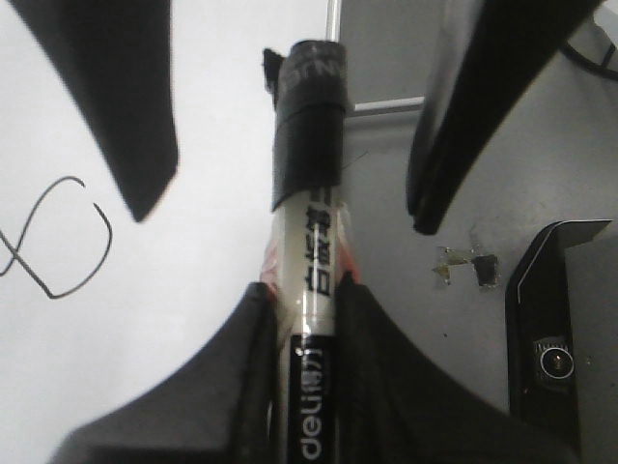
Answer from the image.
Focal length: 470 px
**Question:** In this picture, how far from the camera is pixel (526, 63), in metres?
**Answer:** 0.079m

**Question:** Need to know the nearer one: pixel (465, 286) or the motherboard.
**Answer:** I can't tell, because I don't see any motherboard.

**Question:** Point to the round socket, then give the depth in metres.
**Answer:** (556, 362), 0.788m

